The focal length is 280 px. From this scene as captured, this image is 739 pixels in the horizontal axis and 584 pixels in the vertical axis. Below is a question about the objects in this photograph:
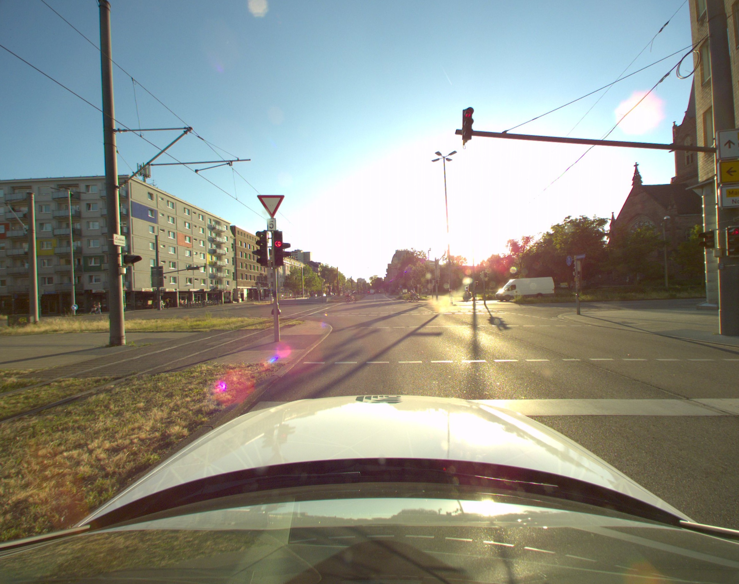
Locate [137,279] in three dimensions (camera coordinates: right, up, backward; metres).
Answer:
(-37.86, 1.72, -44.18)

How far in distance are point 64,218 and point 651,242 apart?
90.6 m

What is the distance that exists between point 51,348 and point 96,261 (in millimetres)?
49055

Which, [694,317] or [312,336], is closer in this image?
[312,336]

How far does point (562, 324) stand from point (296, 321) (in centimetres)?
1293

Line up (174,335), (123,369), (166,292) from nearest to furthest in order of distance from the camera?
(123,369) < (174,335) < (166,292)

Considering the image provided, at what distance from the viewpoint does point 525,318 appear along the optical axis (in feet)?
48.4

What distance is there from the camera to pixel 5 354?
7.85 metres

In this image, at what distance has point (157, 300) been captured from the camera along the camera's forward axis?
43.1m

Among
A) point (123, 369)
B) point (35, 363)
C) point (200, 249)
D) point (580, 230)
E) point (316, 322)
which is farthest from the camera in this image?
point (200, 249)

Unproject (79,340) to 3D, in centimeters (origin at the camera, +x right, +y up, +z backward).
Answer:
(-1085, -181, -1017)

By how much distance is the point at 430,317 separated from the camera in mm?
15450

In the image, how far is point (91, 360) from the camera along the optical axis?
705 cm

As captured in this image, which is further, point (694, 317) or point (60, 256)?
point (60, 256)

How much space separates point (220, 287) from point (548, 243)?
74789 millimetres

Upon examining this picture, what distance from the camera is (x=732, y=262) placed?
46.3 meters

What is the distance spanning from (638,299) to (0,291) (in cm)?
8508

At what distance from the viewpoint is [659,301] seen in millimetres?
24018

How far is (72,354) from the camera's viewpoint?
25.6 feet

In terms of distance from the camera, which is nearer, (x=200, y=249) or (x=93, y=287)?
(x=93, y=287)

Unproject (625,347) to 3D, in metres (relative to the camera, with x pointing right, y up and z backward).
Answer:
(6.51, -1.47, -7.16)

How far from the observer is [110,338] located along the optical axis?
1039cm

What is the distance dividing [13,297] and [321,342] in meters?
58.2
